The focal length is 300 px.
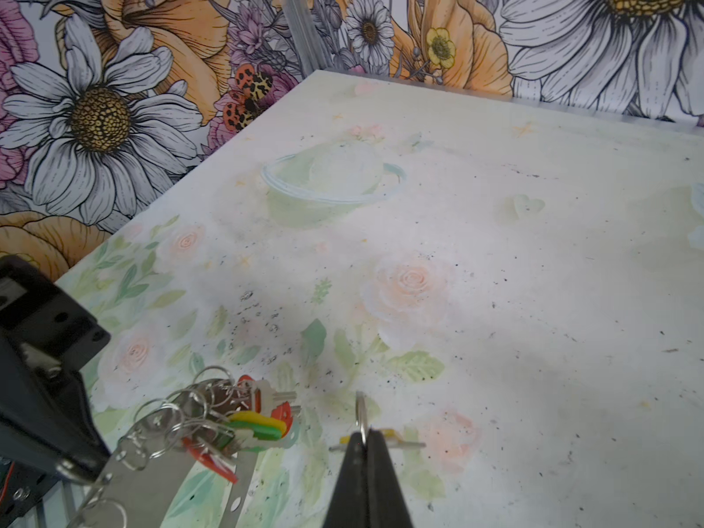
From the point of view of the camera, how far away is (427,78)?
58.9cm

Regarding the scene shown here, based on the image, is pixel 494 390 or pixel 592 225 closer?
pixel 494 390

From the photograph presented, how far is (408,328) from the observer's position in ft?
0.99

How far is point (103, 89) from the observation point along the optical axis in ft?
1.78

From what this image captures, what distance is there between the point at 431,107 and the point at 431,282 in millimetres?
329

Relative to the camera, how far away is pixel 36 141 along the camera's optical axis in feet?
1.69

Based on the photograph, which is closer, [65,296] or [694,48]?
[65,296]

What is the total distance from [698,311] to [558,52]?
0.36m

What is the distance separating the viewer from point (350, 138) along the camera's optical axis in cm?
53.0

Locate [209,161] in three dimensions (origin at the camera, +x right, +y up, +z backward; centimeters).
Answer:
(-29.3, 19.5, -63.5)

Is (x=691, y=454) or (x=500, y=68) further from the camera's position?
(x=500, y=68)

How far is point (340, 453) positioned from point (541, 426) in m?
0.17

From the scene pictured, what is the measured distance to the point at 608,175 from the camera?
1.087ft

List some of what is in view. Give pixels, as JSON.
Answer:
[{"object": "keyring", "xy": [257, 424]}]

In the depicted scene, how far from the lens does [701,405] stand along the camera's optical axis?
200 mm

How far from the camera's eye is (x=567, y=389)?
23.1cm

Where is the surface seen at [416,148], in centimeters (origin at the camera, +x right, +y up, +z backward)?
(10.0, 16.4, -46.1)

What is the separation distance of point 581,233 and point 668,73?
229 millimetres
